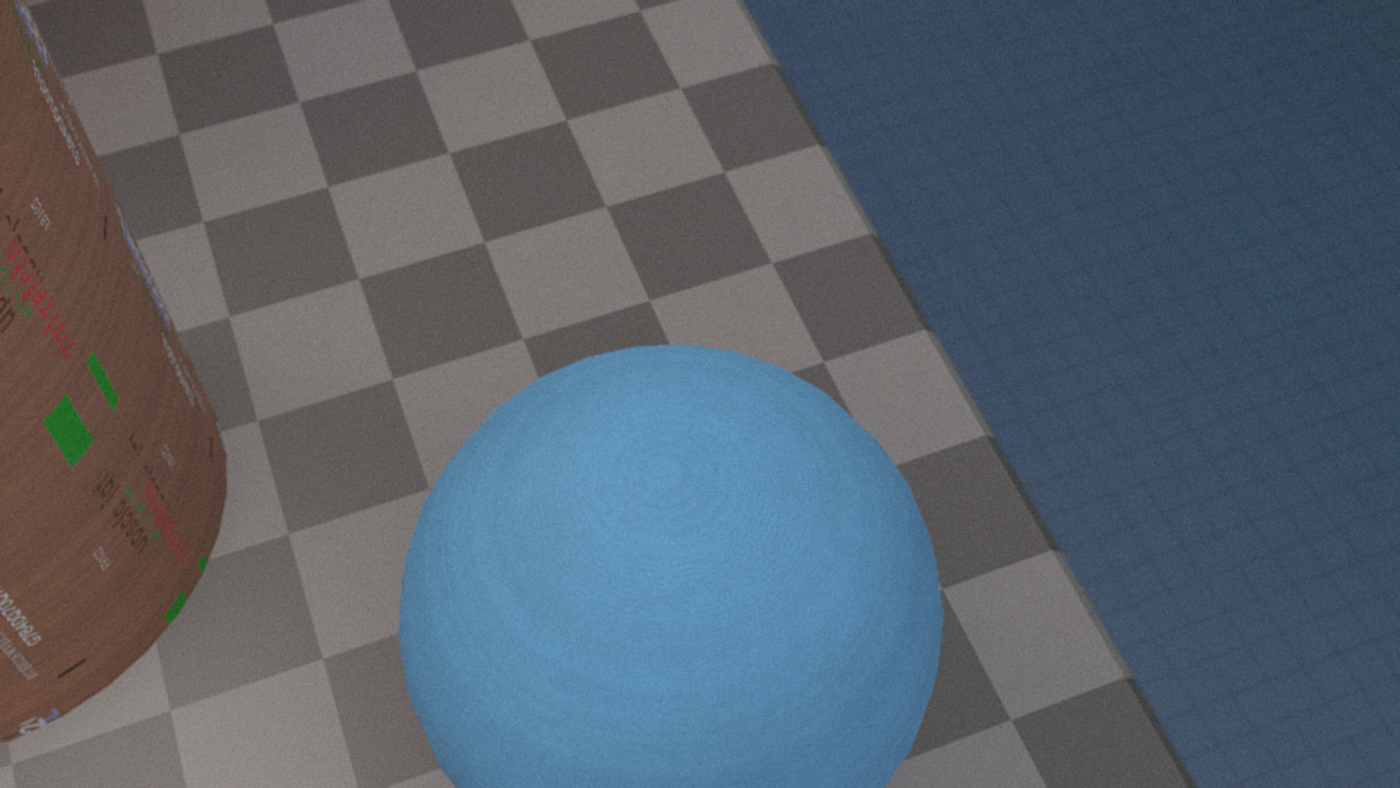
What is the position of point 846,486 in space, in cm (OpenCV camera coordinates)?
(1.6, 1.0, 18.1)

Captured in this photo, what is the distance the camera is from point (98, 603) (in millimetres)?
214

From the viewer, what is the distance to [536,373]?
0.862ft

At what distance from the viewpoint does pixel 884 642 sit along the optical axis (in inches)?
7.00

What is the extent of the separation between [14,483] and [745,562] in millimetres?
87

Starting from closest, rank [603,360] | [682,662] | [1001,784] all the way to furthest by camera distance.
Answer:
[682,662] < [603,360] < [1001,784]

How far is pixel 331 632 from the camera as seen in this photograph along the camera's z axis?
23.7cm

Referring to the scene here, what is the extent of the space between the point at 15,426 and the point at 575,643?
0.070 meters

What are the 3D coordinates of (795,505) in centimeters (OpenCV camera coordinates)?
(1.0, 1.2, 17.5)

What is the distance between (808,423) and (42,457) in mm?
90

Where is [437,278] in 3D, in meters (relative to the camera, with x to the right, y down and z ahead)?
(-0.044, -0.020, 0.274)

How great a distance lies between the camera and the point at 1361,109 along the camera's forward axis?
1.185 m

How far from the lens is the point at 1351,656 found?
3.084 feet

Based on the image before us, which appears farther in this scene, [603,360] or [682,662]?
[603,360]

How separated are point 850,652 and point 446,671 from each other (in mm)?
45

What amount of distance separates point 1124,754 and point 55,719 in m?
0.148

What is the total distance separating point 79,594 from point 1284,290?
3.301 ft

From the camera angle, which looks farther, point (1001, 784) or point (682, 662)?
point (1001, 784)

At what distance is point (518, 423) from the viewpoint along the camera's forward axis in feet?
0.610

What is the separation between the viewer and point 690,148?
0.290 m

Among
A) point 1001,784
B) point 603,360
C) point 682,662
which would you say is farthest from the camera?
point 1001,784

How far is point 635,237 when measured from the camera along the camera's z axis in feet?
0.914

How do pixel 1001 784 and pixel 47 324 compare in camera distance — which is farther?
pixel 1001 784
